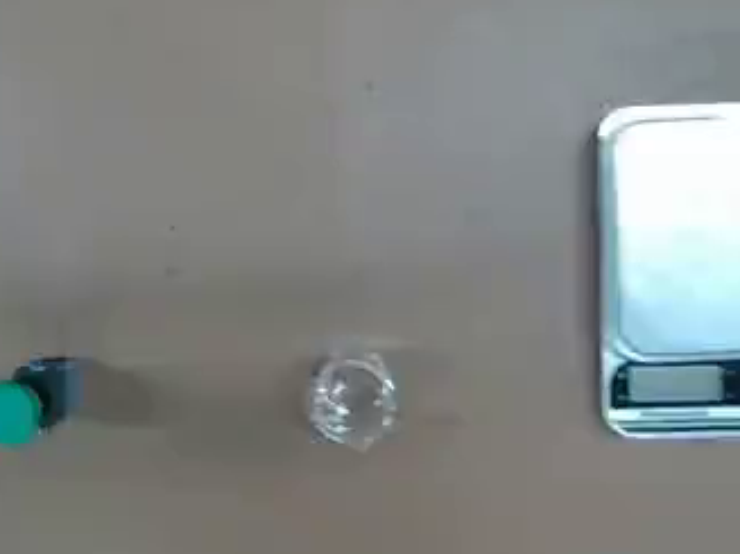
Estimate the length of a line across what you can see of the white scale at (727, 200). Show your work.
Physical size ≈ 20.2 cm
Opposite edges: (726, 105), (726, 435)
Size in the image = 435 - 105 = 330 px
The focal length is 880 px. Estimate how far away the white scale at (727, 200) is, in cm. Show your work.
Depth = focal length · physical size / size in the image = 880 · 20.2 / 330 = 53.9 cm
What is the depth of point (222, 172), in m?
0.557
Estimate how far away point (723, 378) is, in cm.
53.5
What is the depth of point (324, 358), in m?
0.567
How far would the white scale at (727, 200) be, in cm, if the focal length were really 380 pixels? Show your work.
Depth = focal length · physical size / size in the image = 380 · 20.2 / 330 = 23.3 cm
